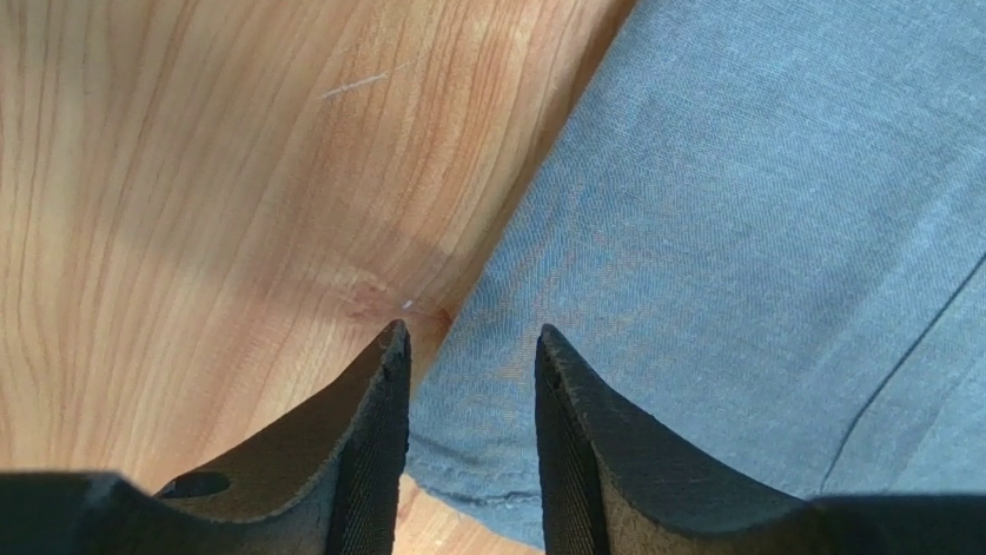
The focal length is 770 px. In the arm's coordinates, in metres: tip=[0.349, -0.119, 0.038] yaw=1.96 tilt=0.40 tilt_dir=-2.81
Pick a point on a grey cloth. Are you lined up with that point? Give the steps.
Grey cloth: pixel (860, 243)
Going straight down, the gripper lands at: (470, 281)
Gap right in the picture ≈ 0.090 m
Gap up in the picture ≈ 0.006 m
Picture right, in the arm's axes = (cos(yaw), sin(yaw)) = (cos(1.96), sin(1.96)) = (-0.379, 0.925)
Picture up, in the arm's axes = (-sin(yaw), cos(yaw)) = (-0.925, -0.379)
Move = gap right × picture right + gap up × picture up = 0.090 × (-0.379, 0.925) + 0.006 × (-0.925, -0.379) = (-0.040, 0.081) m
Goal = tip + move = (0.349, -0.119) + (-0.040, 0.081) = (0.309, -0.038) m
Distance to move = √((-0.040)² + 0.081²) = 0.090 m
Lined up (within 0.02 m)? 0.090 ≥ 0.02, so no
